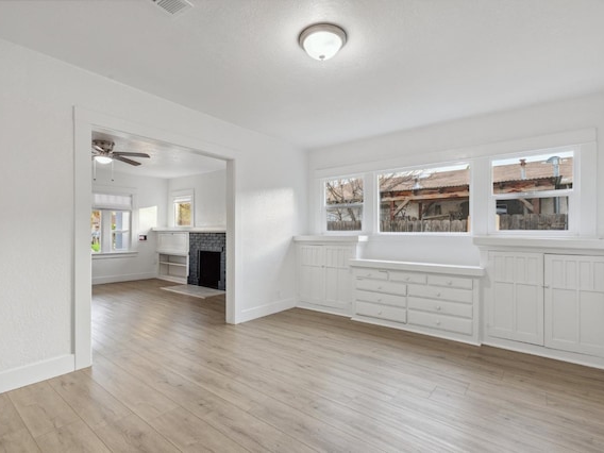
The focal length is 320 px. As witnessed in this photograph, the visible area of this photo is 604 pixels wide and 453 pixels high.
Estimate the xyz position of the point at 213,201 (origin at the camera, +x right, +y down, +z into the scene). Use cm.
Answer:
(-222, -62, 795)

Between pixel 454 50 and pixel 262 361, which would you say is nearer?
pixel 454 50

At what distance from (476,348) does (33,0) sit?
194 inches

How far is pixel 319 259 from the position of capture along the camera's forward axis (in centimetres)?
531

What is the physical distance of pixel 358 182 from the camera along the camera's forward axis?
17.7 ft

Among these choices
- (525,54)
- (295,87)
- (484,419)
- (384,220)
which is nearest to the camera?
(484,419)

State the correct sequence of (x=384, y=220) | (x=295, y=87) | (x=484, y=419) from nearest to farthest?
(x=484, y=419) < (x=295, y=87) < (x=384, y=220)

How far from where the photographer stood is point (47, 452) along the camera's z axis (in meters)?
1.83

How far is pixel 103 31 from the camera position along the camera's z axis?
2.35 meters

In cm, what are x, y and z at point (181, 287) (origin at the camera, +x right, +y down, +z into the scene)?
(-276, 140, 729)

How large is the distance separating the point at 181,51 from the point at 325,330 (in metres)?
3.50

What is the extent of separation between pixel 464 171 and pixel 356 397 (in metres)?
3.33

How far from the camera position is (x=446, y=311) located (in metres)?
4.00

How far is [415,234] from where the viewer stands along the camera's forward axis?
4760 millimetres

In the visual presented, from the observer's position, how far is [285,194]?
5381 millimetres

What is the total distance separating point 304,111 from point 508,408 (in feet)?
11.5

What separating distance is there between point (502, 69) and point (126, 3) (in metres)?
3.11

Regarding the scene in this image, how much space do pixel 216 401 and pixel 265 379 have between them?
0.51m

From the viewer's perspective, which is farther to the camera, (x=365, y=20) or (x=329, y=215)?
(x=329, y=215)

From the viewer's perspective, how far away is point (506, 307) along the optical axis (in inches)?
145

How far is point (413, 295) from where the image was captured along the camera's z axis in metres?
4.24

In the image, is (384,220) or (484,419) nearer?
(484,419)

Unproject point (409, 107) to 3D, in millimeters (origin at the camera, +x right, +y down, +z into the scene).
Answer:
(1285, -1417, 3895)
